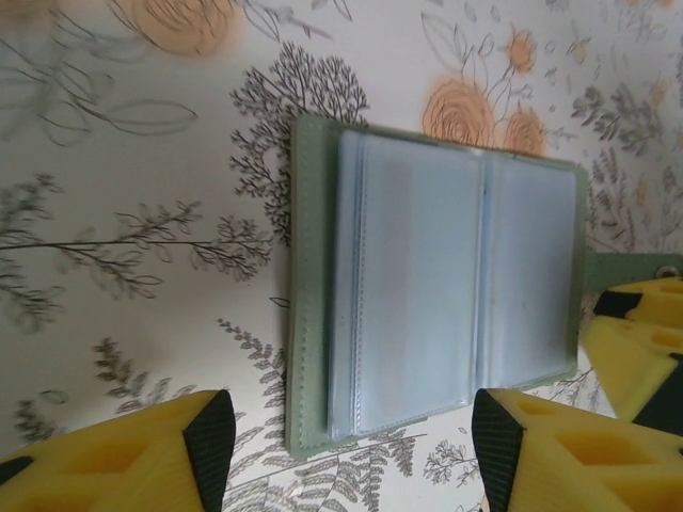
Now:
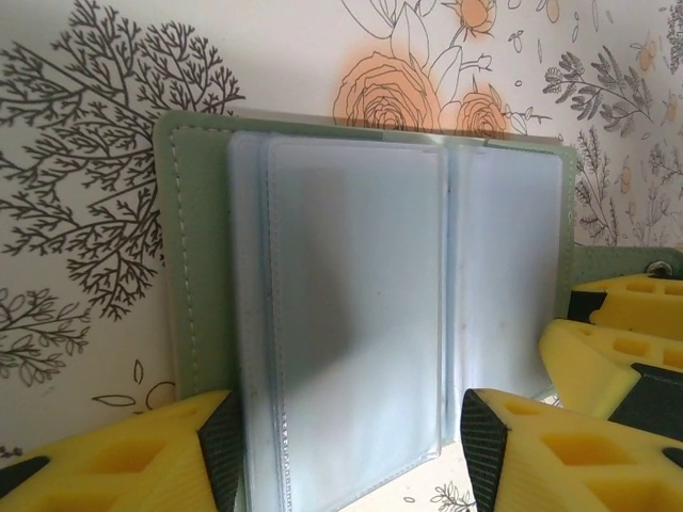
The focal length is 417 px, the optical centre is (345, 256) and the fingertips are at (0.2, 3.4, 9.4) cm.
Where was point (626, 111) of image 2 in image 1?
[641, 136]
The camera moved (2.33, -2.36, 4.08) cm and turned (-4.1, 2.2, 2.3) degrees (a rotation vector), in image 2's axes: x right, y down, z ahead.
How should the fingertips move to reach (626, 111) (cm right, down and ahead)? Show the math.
Same point in image 1: (641, 136)
Lens distortion: small
With the camera's turn undone = (641, 136) rotated by (4.1, -2.2, -2.3) degrees = (619, 95)
Shift in y = 95 - 111 = -16 px
Pixels from centre = 95 - 256 = -161 px
Depth = (focal length * move down - pixels from centre * move ahead) / shift = (417 * (-2.36) - (-161) * 4.08) / (-16) = (-984.12 - (-656.88)) / (-16) = -327.24 / (-16) = 20.5 cm
Right of the camera: about 14.1 cm
Down from the camera: about -7.2 cm
From the fingertips = (right, down, depth) - fingertips = (14.1, -7.2, 20.5) - (0.2, 3.4, 9.4) = (13.9, -10.6, 11.1) cm
Would closing now pinch that exact spot? no
